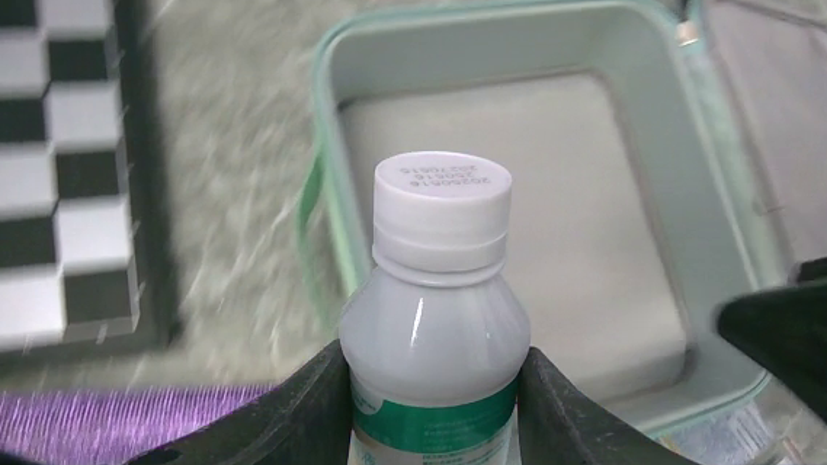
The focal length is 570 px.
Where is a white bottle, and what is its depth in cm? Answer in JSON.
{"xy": [433, 330], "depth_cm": 11.7}
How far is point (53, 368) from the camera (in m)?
0.31
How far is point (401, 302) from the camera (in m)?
0.12
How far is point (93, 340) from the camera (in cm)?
30.6
